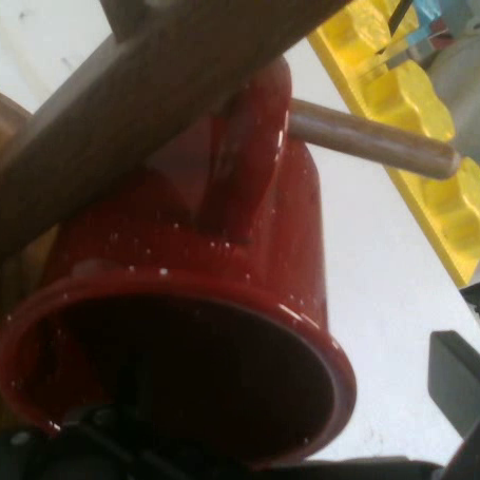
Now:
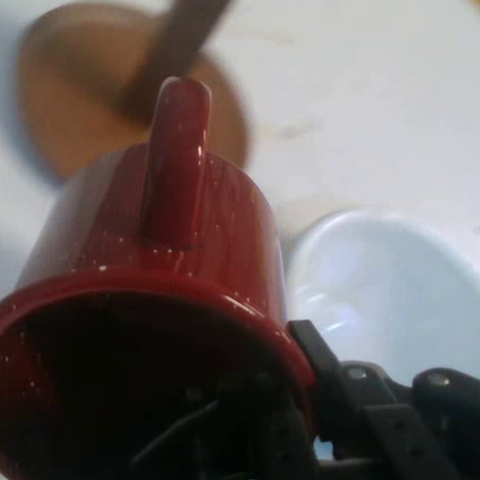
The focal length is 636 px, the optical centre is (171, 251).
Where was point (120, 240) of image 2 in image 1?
moved
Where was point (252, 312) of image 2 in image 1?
moved
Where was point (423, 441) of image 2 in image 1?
on the gripper
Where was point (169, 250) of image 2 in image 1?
moved
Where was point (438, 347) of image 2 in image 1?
out of view
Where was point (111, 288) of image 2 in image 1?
moved
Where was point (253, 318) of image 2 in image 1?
moved
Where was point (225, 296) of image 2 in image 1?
moved
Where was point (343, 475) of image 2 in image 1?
on the gripper
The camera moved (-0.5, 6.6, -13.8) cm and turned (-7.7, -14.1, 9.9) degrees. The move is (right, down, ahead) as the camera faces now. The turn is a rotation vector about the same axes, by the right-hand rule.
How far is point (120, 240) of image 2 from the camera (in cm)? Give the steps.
Same point in image 1: it moved, so can't triangulate
Estimated depth ≈ 14.5 cm
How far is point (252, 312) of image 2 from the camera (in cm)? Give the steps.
Same point in image 1: it moved, so can't triangulate
Estimated depth ≈ 13.7 cm
